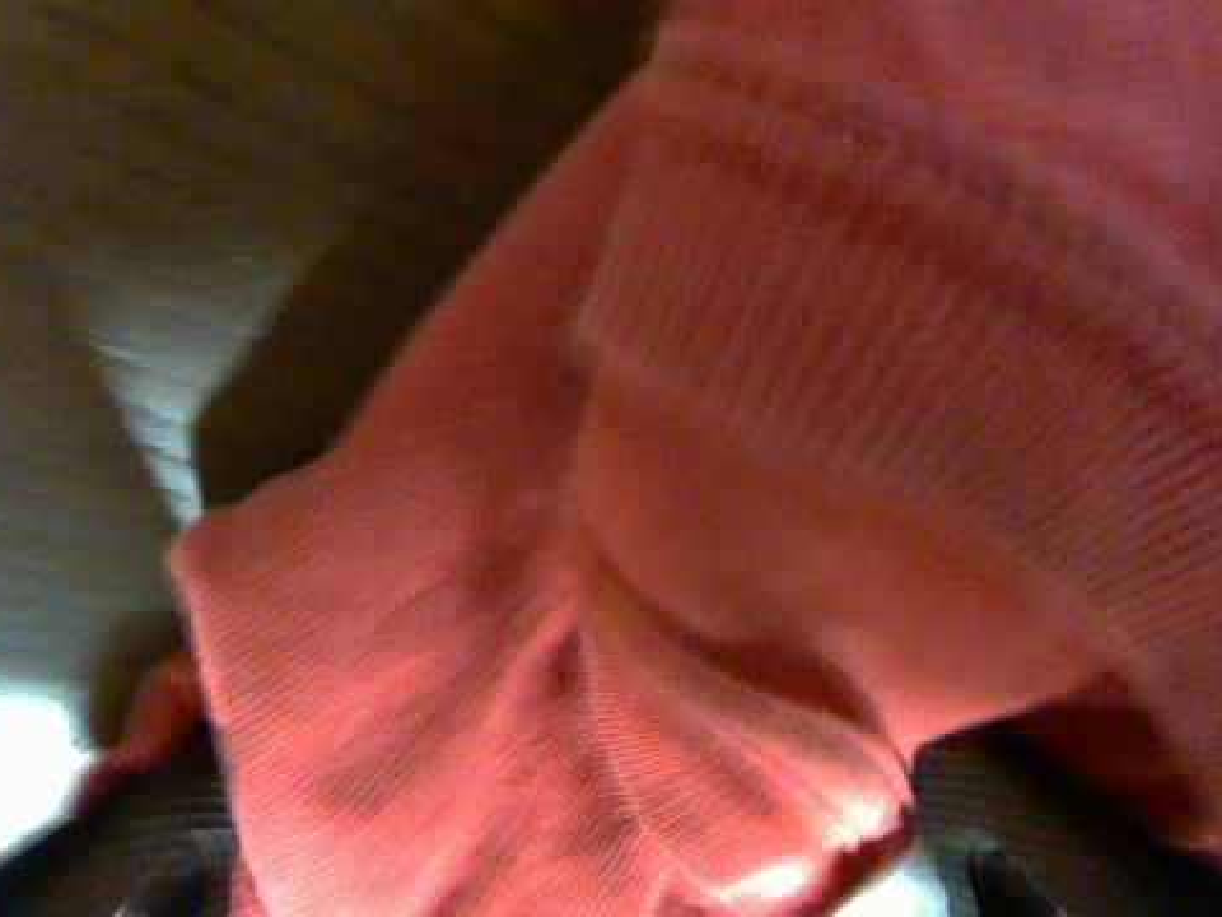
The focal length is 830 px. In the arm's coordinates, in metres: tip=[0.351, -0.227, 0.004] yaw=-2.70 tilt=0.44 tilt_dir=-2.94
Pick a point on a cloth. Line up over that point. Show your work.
Cloth: at (864, 449)
Spot straight below the gripper: (576, 752)
Offset right in the picture ~ 0.021 m
Offset up in the picture ~ 0.043 m
Picture right, in the arm's axes = (cos(yaw), sin(yaw)) = (cos(-2.70), sin(-2.70)) = (-0.904, -0.427)
Picture up, in the arm's axes = (-sin(yaw), cos(yaw)) = (0.427, -0.904)
Move = offset right * picture right + offset up * picture up = 0.021 * (-0.904, -0.427) + 0.043 * (0.427, -0.904) = (-0.001, -0.048) m
New position = tip + move = (0.351, -0.227) + (-0.001, -0.048) = (0.350, -0.275) m
Distance to move = sqrt((-0.001)**2 + (-0.048)**2) = 0.048 m
Lined up before moving (within 0.02 m)? 0.048 >= 0.02, so no
